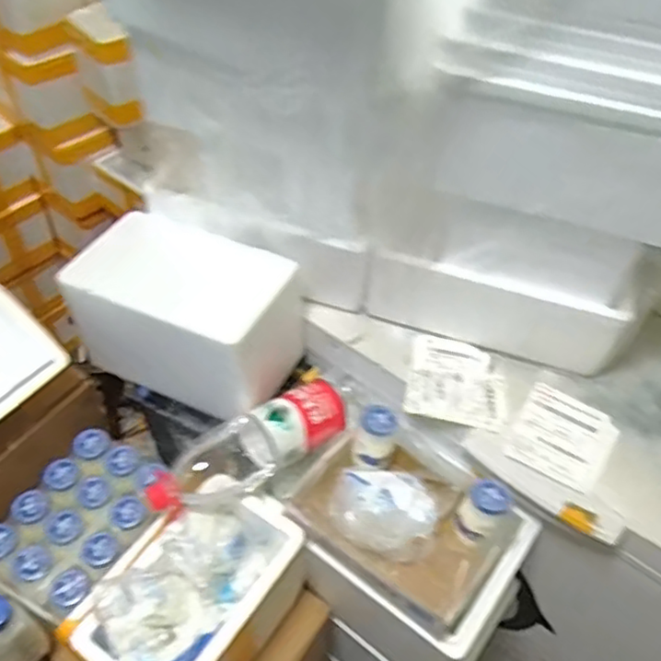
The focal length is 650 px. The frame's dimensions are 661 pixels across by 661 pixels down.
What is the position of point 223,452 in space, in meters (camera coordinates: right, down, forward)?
(-0.140, 0.159, 0.845)

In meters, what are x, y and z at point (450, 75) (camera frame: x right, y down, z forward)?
(0.121, -0.255, 0.651)

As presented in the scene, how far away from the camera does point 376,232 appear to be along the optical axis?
2.834ft

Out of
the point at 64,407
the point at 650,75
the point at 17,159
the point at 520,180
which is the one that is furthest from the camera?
the point at 17,159

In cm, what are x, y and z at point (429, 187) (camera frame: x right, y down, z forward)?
(11.7, -16.9, 76.5)

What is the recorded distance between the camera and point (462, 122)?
69.0cm

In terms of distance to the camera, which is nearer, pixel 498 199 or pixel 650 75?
pixel 650 75

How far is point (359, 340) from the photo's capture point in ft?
3.077

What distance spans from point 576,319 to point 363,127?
36.8 centimetres

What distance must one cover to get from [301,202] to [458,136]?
22.0cm

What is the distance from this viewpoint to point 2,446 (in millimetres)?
868

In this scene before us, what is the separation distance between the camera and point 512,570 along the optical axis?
32.42 inches

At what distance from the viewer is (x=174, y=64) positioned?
73.8cm

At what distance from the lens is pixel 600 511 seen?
0.773 meters

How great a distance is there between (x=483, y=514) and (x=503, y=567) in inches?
3.63

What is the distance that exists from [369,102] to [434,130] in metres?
0.083

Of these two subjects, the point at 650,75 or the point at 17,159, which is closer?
the point at 650,75

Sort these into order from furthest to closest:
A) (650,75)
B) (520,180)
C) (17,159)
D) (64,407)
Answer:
(17,159)
(64,407)
(520,180)
(650,75)

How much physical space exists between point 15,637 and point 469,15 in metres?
0.822

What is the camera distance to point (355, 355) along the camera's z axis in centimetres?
93.0

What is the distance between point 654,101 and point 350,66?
301mm

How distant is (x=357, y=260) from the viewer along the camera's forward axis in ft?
2.957

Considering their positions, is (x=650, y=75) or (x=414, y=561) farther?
(x=414, y=561)
